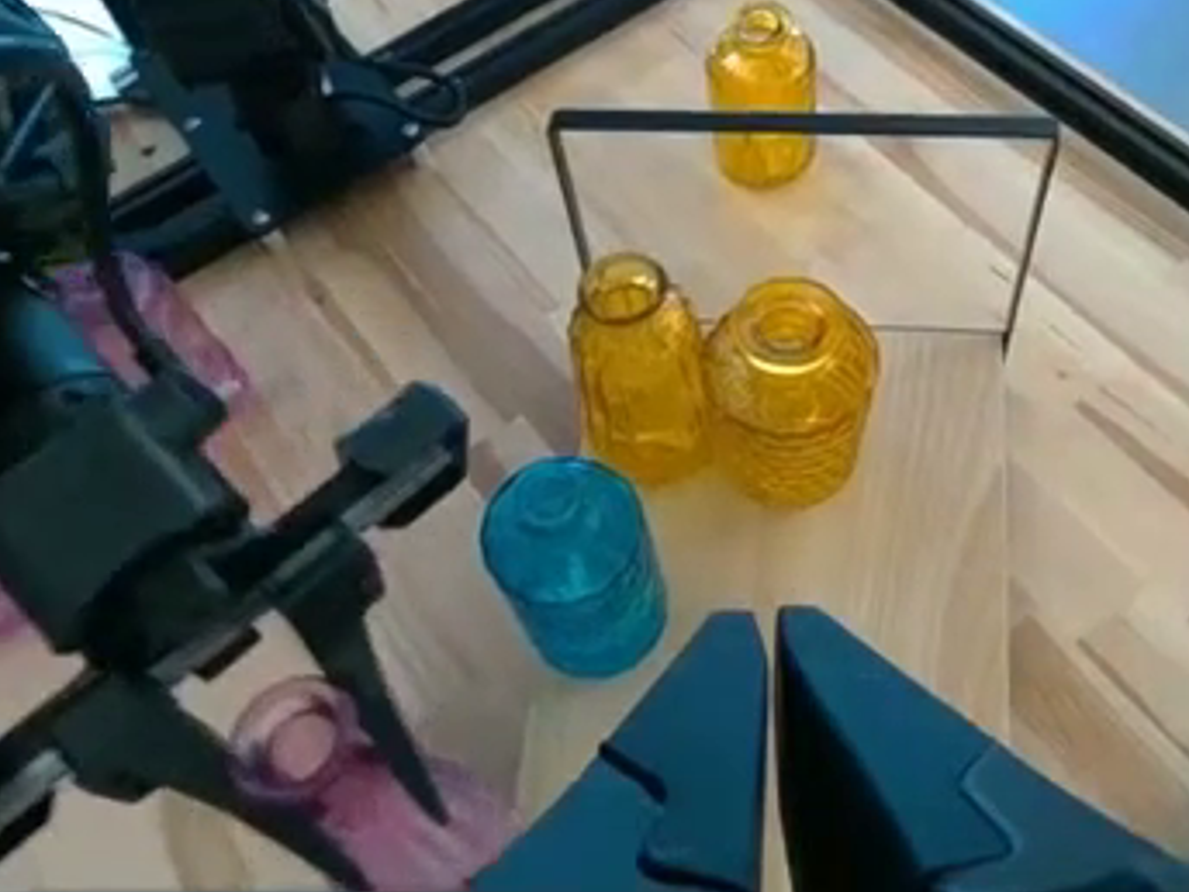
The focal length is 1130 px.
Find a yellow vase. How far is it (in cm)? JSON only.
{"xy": [793, 357], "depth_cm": 43.2}
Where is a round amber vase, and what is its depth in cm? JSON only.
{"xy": [630, 330], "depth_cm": 44.8}
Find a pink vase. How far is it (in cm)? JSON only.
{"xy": [309, 762], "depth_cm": 29.7}
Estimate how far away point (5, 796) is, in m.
0.279
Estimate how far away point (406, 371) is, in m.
0.631
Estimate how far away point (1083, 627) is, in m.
0.511
